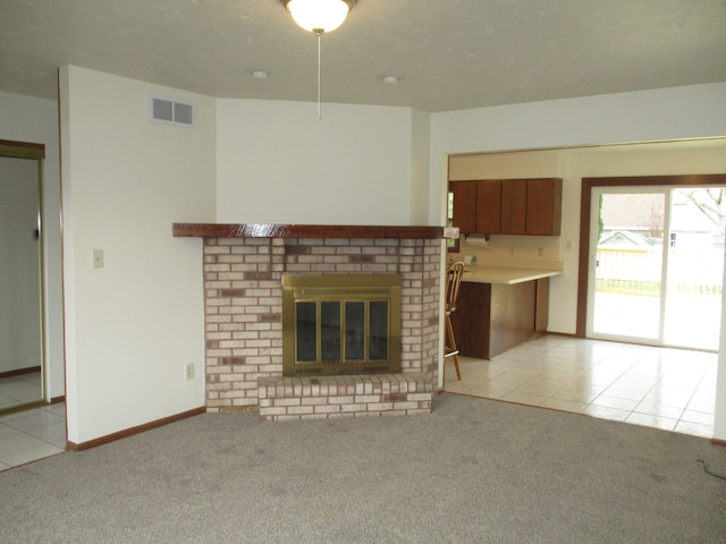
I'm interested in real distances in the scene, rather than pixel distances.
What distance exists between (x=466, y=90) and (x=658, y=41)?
4.23 feet

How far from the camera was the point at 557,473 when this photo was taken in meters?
3.25

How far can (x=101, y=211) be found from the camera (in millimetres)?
3549

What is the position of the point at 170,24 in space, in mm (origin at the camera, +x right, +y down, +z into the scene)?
(-874, -1127, 2617)

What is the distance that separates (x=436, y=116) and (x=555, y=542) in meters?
3.22

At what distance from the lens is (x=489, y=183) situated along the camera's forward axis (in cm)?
737

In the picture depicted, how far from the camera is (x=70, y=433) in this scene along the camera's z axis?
3.55m

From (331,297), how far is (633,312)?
4.42 m

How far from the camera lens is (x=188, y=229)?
3928mm

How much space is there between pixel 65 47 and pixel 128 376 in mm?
2016

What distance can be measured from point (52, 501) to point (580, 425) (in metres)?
3.28

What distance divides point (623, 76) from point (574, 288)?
4172mm

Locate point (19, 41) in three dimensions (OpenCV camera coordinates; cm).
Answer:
(-172, -116, 289)

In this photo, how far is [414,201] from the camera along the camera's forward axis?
4484 mm

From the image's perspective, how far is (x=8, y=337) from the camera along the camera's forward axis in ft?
16.8

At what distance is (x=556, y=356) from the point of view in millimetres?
6223

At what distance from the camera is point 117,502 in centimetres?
286

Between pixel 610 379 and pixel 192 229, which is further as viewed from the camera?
pixel 610 379

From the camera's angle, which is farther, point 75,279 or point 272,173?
point 272,173

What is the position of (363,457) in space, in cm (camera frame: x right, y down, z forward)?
(0, 111, 345)

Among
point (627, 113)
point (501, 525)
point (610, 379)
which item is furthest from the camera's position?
point (610, 379)

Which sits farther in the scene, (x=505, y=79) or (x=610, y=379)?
(x=610, y=379)

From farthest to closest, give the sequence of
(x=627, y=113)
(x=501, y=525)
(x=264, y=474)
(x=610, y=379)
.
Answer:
(x=610, y=379)
(x=627, y=113)
(x=264, y=474)
(x=501, y=525)
